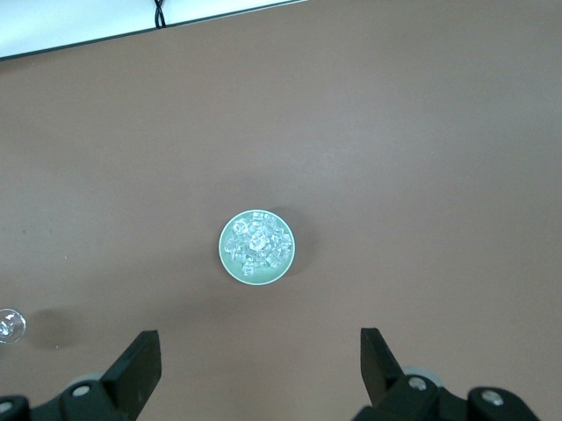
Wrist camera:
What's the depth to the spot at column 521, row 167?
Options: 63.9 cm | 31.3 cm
63.9 cm

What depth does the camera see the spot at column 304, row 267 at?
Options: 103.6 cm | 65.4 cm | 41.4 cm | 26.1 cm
65.4 cm

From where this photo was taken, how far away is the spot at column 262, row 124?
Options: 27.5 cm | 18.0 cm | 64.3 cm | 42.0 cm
64.3 cm

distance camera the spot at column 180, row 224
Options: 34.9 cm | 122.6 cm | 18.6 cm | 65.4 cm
65.4 cm

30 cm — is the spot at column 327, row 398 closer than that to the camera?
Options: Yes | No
No

